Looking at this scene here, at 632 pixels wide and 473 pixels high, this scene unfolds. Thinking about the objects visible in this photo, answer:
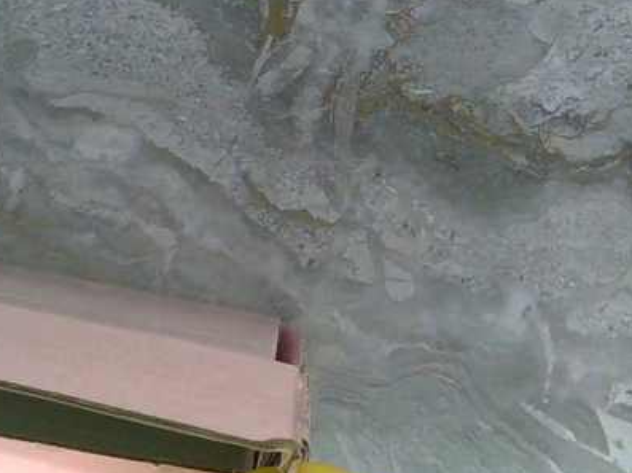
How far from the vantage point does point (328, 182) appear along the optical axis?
243mm

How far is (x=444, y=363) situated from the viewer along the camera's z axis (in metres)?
0.236

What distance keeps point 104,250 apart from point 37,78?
74mm

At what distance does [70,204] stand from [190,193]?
4.6 cm

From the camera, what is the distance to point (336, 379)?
23.3 cm

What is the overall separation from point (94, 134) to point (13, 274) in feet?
0.202

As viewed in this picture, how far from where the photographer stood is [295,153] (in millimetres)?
244

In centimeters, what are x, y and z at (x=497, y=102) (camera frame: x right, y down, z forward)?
(7.2, -5.3, 25.2)

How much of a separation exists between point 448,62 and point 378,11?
3.5cm

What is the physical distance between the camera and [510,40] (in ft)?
0.841

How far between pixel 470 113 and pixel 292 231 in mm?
85

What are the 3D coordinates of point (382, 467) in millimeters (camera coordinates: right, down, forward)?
(25, 86, 229)

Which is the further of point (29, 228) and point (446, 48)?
point (446, 48)

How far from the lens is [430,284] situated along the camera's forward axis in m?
0.240

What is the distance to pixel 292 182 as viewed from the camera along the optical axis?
242 millimetres

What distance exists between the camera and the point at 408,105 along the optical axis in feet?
0.819

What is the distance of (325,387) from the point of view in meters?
0.232

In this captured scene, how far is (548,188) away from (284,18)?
0.124 m

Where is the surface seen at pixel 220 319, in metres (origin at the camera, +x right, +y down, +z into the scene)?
(-0.034, 0.030, 0.220)
